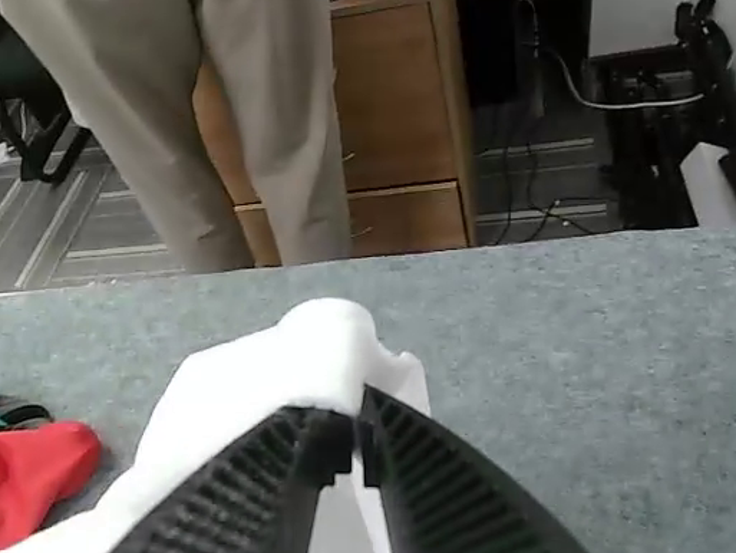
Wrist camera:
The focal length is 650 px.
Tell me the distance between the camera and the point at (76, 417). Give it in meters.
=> 0.53
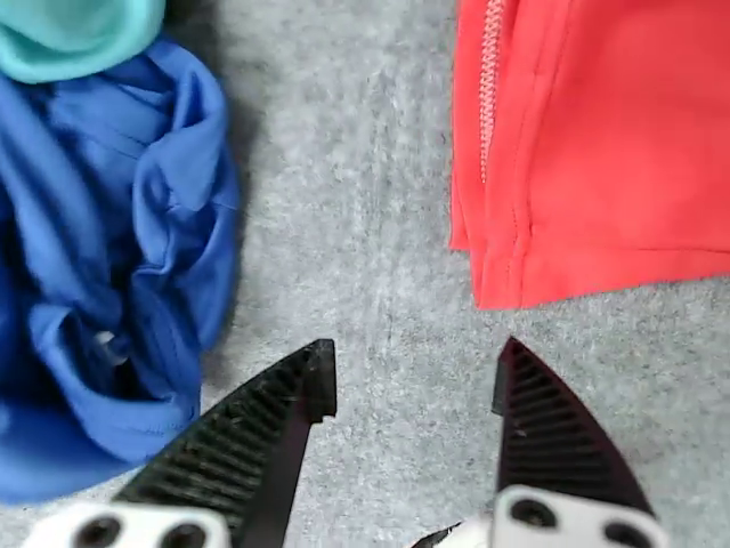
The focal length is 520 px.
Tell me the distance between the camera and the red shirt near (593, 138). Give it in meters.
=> 0.20
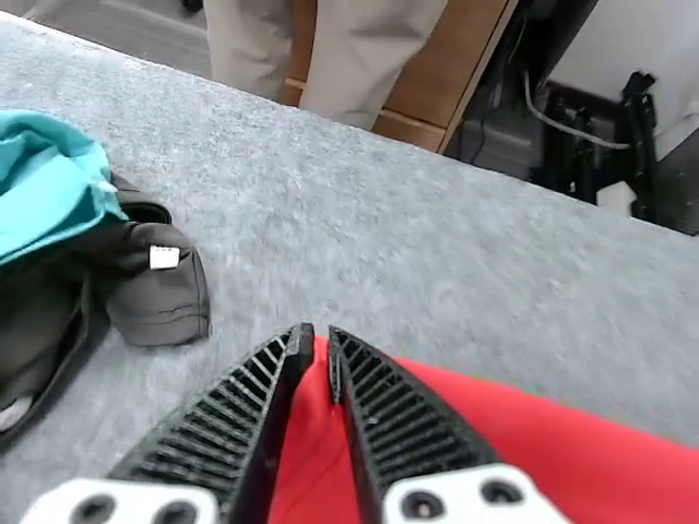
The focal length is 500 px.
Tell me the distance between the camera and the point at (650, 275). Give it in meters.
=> 0.31
